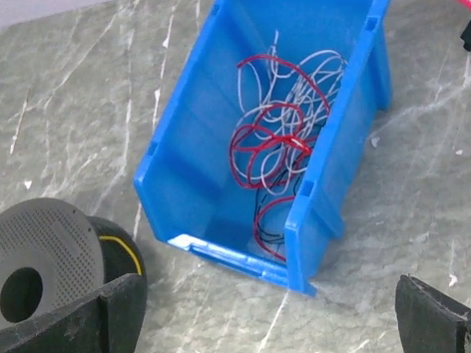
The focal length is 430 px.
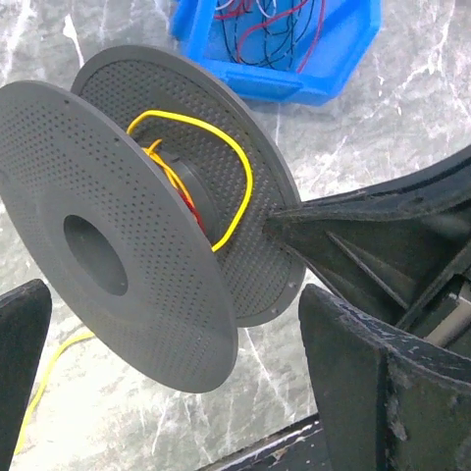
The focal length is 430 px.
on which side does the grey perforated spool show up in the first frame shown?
left
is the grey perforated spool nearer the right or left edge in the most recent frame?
left
